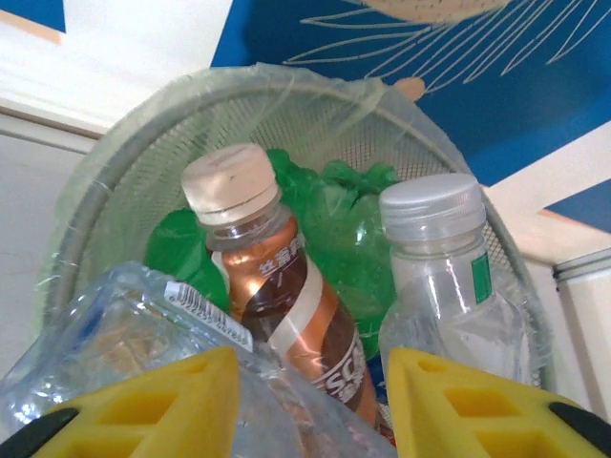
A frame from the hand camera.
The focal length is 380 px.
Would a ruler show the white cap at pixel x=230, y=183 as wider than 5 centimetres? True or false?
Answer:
false
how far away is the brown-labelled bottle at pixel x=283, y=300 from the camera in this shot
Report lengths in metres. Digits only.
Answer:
0.144
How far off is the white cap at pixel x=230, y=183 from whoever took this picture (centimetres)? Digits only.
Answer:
13.2
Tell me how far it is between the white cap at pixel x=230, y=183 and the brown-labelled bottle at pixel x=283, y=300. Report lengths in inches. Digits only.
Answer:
1.9
